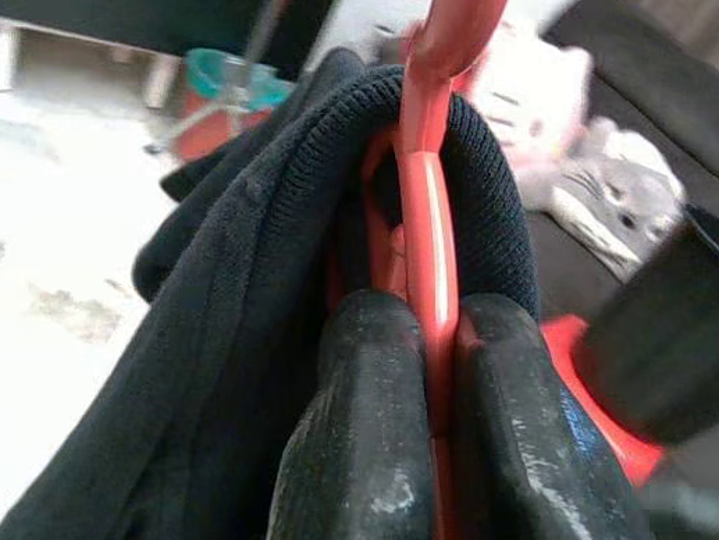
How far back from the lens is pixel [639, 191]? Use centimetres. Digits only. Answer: 123.9
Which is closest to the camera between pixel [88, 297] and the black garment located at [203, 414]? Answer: black garment located at [203, 414]
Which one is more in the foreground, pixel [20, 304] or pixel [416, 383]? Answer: pixel [416, 383]
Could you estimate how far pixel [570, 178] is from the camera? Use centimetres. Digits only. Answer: 128.0
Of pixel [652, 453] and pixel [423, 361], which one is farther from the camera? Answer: pixel [652, 453]
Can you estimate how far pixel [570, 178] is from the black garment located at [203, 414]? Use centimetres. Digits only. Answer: 129.2
